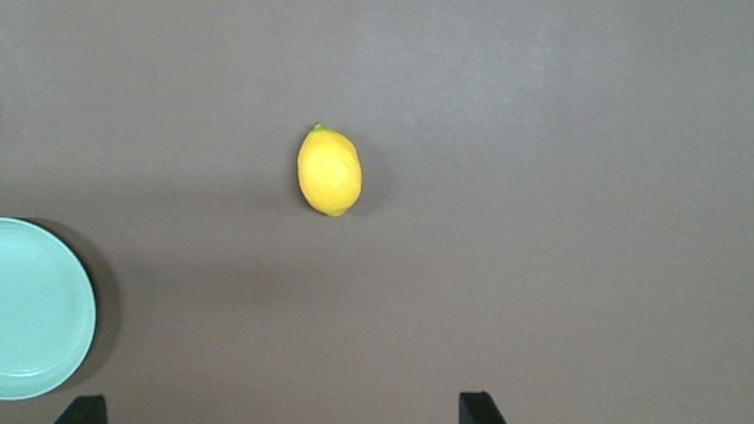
[INFO] width of the lemon in scene: 0.06 meters
